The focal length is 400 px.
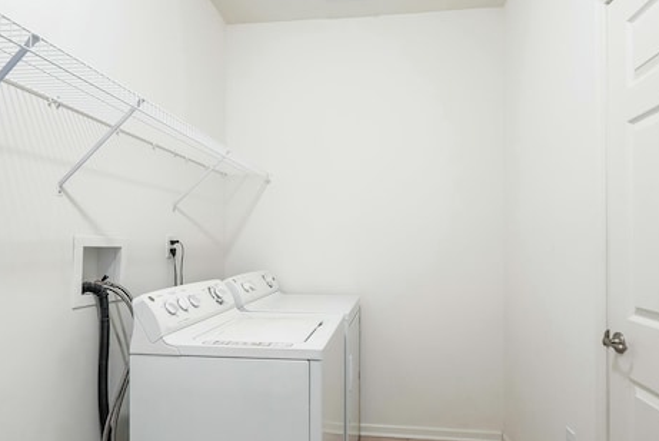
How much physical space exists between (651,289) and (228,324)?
59.5 inches

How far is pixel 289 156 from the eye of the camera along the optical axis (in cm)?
282

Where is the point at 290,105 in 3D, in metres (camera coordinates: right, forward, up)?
(-0.26, 2.84, 0.79)

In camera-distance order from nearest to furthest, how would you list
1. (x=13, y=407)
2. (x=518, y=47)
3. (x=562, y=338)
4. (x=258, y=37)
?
(x=13, y=407)
(x=562, y=338)
(x=518, y=47)
(x=258, y=37)

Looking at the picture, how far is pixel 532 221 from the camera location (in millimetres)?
2088

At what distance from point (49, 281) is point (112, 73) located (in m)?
0.85

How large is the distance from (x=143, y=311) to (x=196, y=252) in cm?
99

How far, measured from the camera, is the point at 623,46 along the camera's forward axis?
4.46 ft

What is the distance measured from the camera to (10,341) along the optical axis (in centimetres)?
116

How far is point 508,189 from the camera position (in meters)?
2.53

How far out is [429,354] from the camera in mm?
2578

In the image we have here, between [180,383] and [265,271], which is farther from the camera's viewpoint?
[265,271]

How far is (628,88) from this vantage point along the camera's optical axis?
51.9 inches

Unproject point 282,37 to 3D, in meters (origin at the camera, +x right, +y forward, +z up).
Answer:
(-0.32, 2.88, 1.26)

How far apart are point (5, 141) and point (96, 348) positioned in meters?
0.79

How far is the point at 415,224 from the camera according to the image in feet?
8.72

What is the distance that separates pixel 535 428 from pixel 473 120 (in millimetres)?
1855

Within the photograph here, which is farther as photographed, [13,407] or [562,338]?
[562,338]

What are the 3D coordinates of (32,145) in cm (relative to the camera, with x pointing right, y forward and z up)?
(-92, 127, 23)

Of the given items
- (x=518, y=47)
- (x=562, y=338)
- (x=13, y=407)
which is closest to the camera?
(x=13, y=407)

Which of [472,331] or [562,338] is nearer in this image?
[562,338]

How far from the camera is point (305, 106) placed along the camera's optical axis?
9.27 ft

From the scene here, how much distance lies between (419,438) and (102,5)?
9.36 ft
